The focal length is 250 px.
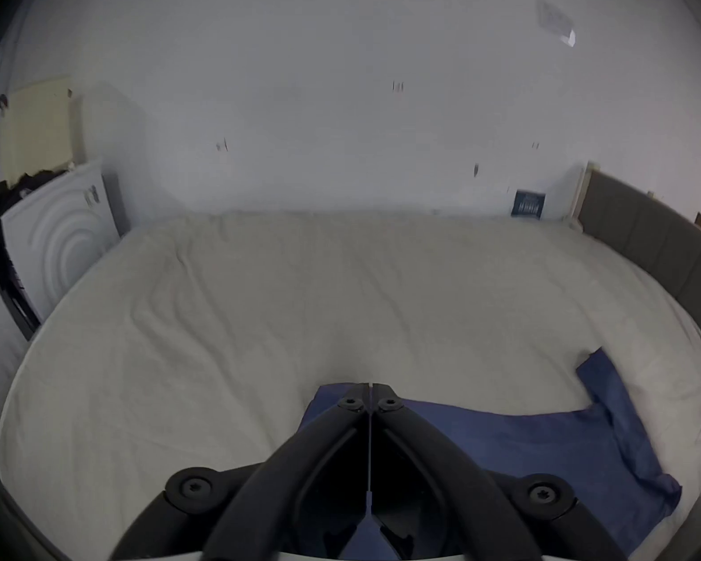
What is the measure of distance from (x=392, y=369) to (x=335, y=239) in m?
0.43

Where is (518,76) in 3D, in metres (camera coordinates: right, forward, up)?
(0.619, 0.604, 0.780)

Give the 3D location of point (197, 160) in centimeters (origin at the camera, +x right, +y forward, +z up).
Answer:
(-61.0, 81.0, 46.0)

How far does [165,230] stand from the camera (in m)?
0.75

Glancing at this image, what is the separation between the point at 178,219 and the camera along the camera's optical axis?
837 millimetres

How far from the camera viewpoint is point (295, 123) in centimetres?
75.9

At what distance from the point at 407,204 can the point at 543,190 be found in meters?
0.66

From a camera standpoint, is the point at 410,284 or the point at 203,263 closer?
the point at 410,284

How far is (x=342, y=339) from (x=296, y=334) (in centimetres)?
7.5

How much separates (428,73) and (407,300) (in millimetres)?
781

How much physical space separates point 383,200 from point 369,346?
680 millimetres

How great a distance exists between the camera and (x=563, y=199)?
0.88 meters

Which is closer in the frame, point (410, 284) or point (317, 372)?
point (317, 372)

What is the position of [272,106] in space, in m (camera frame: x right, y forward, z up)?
(-0.282, 0.720, 0.595)

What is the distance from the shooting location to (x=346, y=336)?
1.331ft

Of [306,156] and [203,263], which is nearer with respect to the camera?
[203,263]

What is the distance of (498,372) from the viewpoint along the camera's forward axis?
332 mm

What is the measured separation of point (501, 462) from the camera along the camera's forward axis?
22.2 centimetres

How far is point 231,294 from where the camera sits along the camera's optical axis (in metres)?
0.48

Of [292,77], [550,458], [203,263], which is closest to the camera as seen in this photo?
[550,458]

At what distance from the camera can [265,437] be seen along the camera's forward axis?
0.868 ft

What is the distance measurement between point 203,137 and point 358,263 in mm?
783

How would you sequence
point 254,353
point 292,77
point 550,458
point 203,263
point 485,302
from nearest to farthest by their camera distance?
1. point 550,458
2. point 254,353
3. point 485,302
4. point 203,263
5. point 292,77
